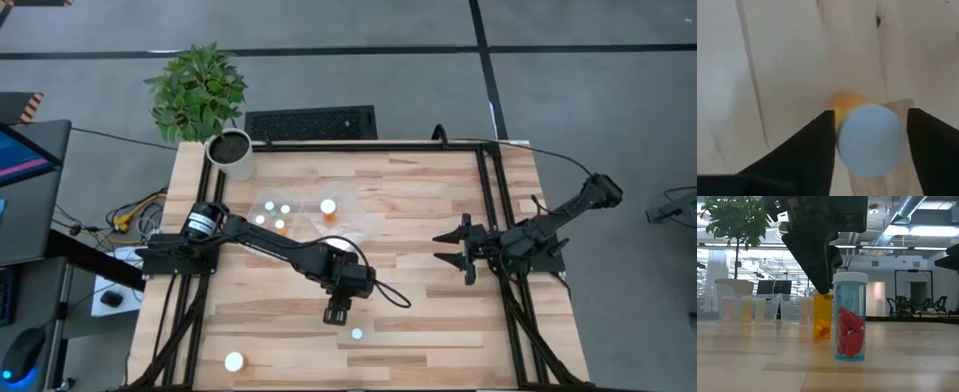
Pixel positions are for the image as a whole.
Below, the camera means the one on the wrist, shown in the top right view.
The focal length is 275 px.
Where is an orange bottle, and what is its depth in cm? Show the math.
Location: (863, 133)
Edges: (836, 138), (900, 124)
Span in the image = √((900 − 836)² + (138 − 124)²) = 66 px
True span ≈ 2.3 cm
Distance from the camera = focal length × true span ÷ span in the image = 275 × 2.3 ÷ 66 = 9.6 cm
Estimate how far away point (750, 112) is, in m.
0.153
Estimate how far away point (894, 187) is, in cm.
16.6
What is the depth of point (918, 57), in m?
0.163
